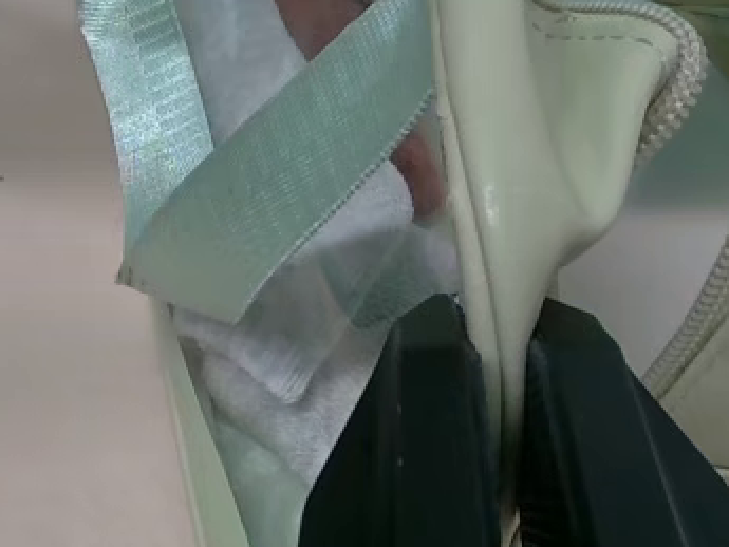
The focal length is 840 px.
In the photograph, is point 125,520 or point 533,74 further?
point 125,520

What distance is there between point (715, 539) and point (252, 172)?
0.084 metres

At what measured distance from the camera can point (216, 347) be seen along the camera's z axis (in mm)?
204

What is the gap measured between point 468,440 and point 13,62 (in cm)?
24.2

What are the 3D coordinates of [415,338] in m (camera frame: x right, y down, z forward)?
(0.005, 0.006, 0.078)

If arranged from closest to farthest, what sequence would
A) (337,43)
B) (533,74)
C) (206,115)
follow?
(533,74)
(337,43)
(206,115)

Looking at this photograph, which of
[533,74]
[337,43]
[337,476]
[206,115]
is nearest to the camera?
[337,476]

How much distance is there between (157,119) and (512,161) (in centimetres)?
12.1

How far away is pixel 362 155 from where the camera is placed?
0.111m

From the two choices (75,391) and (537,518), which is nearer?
(537,518)

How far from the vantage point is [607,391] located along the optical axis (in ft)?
0.234

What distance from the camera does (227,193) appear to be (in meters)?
0.132

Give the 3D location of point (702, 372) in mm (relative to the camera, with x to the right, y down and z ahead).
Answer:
(39, 11, 95)

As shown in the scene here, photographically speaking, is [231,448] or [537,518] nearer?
[537,518]

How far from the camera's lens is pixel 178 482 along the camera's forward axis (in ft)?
0.655

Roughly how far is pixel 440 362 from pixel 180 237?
0.260ft

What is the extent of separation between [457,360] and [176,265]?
8.2 centimetres

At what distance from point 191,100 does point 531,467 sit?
136 mm

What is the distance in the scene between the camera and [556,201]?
85mm

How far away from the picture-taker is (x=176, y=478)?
0.657 feet

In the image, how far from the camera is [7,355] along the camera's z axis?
0.206 metres

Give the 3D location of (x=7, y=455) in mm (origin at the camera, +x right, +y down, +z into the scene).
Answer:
(-80, 41, 193)

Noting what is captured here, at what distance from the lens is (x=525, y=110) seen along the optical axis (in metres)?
0.087
